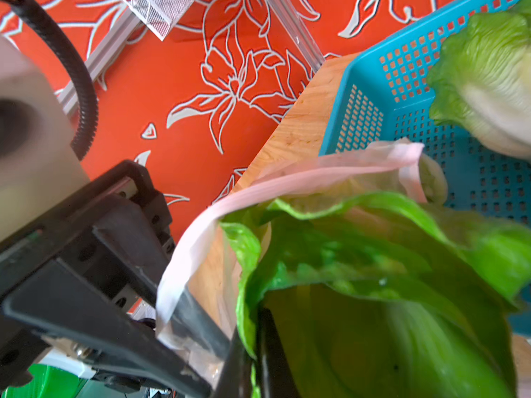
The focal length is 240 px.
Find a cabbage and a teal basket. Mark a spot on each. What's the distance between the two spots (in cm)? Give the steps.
Cabbage: pixel (514, 79), depth: about 22.0 cm
Teal basket: pixel (384, 98), depth: about 40.3 cm
Gap across the image: about 5.3 cm
Depth gap = 40.3 - 22.0 = 18.3 cm
Straight-line distance = sqrt(gap across the image^2 + depth gap^2) = sqrt(5.3^2 + 18.3^2) = 19.1 cm
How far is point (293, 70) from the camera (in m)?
0.737
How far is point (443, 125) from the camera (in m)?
0.333
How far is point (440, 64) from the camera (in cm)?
30.6
